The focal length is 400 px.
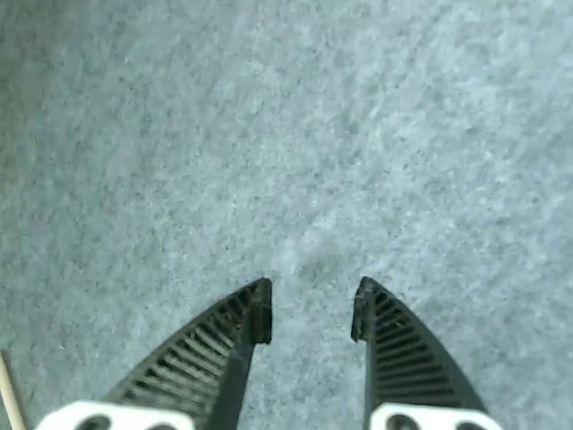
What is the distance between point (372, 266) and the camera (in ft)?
0.475

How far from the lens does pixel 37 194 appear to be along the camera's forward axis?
236 mm

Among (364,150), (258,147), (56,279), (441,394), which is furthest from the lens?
(56,279)

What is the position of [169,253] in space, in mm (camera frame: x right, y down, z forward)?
(-58, 17, 186)

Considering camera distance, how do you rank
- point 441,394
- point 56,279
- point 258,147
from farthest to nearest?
point 56,279, point 258,147, point 441,394

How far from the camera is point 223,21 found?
18.7 cm

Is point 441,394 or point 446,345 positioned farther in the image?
point 446,345

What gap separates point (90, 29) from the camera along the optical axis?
229 millimetres

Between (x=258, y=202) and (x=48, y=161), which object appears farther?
(x=48, y=161)

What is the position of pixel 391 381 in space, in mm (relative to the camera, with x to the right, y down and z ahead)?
(20, 35, 86)

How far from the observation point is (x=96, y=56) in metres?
0.224

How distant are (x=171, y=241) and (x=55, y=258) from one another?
0.083 m

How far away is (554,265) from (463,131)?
0.050 m

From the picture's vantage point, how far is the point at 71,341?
0.692 feet

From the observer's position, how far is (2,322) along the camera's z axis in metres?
0.240

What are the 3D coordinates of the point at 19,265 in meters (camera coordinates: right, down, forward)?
(-0.163, 0.030, 0.237)

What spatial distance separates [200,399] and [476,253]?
95mm

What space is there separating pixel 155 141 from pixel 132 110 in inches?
0.96

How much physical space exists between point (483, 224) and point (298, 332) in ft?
0.253

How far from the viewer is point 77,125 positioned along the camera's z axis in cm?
22.6

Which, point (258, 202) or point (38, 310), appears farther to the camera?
point (38, 310)

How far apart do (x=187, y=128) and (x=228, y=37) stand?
46 mm

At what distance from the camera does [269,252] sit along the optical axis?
164 millimetres
